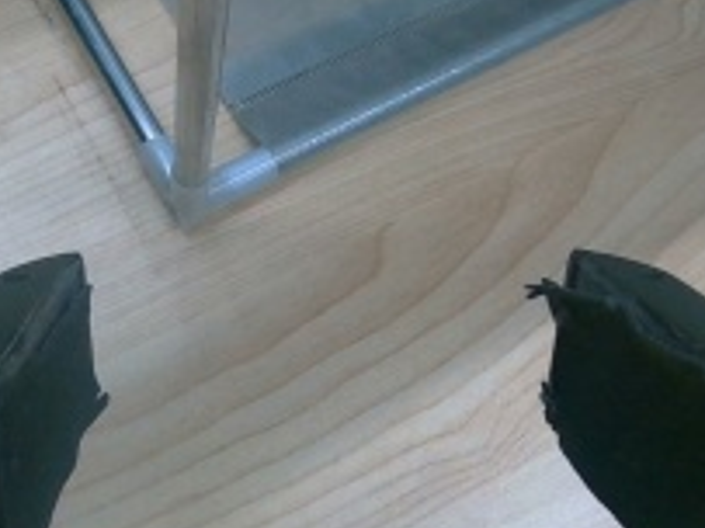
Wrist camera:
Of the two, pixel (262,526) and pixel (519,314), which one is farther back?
pixel (519,314)
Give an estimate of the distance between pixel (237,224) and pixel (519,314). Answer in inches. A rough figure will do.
4 in
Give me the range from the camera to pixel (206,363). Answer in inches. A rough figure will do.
9 in
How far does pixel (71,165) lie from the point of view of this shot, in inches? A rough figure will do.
9 in
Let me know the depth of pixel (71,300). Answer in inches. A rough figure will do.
4 in
